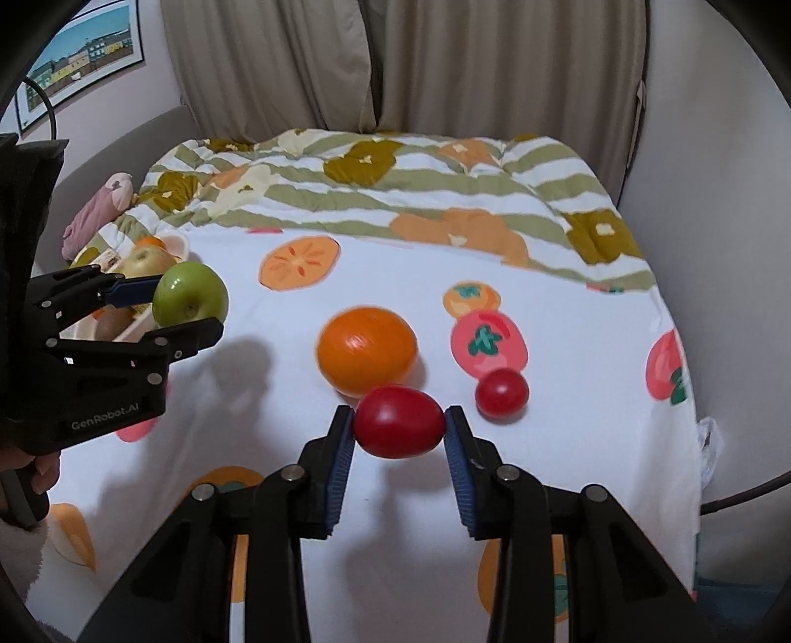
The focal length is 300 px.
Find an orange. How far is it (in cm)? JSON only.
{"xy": [366, 349], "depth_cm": 16.4}
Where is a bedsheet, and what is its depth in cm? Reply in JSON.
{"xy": [438, 231], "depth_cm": 58.9}
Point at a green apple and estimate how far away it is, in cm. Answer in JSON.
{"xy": [191, 293], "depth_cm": 14.7}
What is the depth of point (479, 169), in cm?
77.4
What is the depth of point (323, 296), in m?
0.253
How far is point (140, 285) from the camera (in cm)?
14.2
